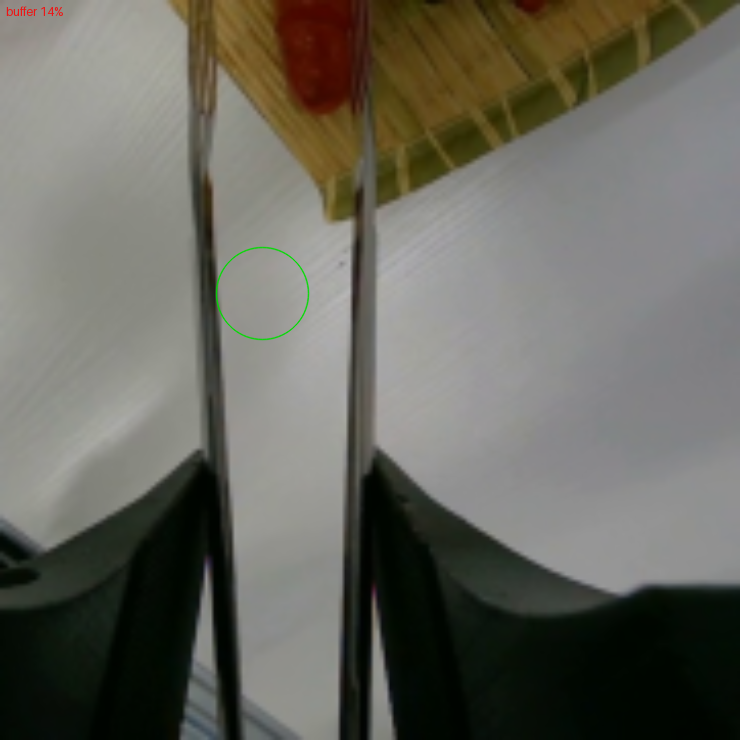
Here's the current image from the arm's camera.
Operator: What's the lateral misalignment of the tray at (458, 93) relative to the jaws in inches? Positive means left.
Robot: -2.3
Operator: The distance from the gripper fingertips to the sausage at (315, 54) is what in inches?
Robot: 5.0
